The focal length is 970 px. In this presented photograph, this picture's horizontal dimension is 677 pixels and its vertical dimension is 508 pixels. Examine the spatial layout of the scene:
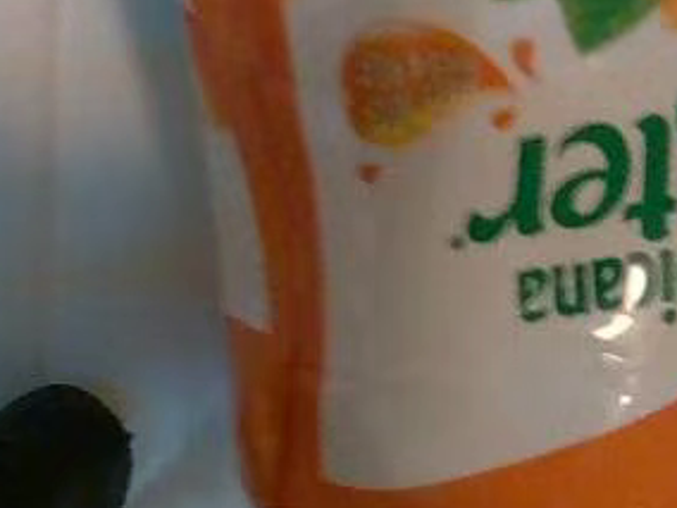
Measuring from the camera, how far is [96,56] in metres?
0.096

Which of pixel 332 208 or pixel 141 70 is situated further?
pixel 141 70

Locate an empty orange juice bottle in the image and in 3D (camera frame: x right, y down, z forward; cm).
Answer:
(513, 275), at (1.2, 0.2, 6.6)

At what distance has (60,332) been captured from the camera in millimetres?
100

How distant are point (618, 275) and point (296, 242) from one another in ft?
0.075

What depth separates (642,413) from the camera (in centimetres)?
6.9

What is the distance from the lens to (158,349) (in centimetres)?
10.2

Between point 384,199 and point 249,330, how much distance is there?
1.8cm

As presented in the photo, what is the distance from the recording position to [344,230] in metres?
0.068

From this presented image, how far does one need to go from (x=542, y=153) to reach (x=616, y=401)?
18mm

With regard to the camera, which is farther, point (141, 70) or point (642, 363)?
point (141, 70)

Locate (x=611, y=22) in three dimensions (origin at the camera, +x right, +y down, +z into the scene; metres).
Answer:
(0.018, -0.015, 0.065)

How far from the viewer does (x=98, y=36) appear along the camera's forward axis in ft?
0.312

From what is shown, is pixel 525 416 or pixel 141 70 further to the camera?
pixel 141 70

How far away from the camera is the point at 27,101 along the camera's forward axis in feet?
0.312

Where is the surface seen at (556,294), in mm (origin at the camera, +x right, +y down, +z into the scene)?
(15, 3, 67)

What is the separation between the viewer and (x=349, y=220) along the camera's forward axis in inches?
2.68
